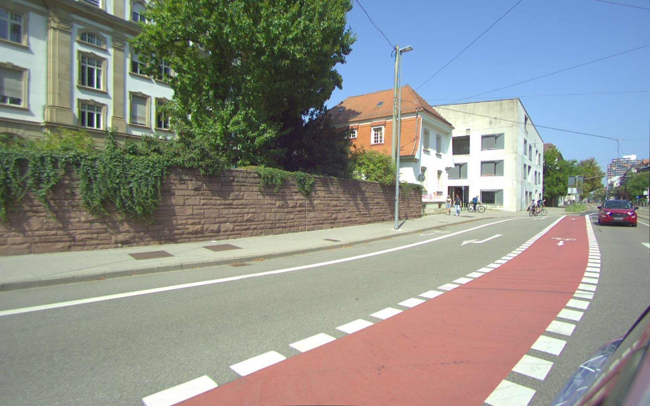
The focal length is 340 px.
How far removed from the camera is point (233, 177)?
38.4 ft

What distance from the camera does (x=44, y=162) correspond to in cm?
829

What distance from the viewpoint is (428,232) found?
16.0 m

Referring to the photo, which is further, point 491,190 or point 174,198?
point 491,190

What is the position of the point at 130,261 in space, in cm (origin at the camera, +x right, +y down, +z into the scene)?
(-439, 138, 775)

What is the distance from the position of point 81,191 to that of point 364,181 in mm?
12934

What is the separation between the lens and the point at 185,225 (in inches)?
417

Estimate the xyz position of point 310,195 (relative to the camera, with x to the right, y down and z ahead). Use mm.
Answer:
(-455, -153, 14679)

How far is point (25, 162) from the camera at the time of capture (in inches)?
322

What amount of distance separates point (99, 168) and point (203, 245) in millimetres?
3361

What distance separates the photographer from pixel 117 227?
370 inches

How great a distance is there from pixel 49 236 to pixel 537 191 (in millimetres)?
63161

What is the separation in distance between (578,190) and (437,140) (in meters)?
47.8

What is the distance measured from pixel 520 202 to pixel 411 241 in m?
37.4

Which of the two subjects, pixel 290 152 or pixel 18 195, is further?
pixel 290 152

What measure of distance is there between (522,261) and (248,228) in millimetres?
8600

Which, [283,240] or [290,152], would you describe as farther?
[290,152]

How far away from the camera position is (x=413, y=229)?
1624cm

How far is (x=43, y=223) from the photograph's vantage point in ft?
27.6

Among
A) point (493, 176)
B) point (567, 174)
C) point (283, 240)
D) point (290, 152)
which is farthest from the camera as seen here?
point (567, 174)

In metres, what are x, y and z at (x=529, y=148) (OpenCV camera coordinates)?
(29.60, -6.97, 47.65)

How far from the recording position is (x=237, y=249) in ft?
31.5

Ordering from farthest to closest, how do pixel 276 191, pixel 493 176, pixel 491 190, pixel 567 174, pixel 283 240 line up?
pixel 567 174, pixel 491 190, pixel 493 176, pixel 276 191, pixel 283 240
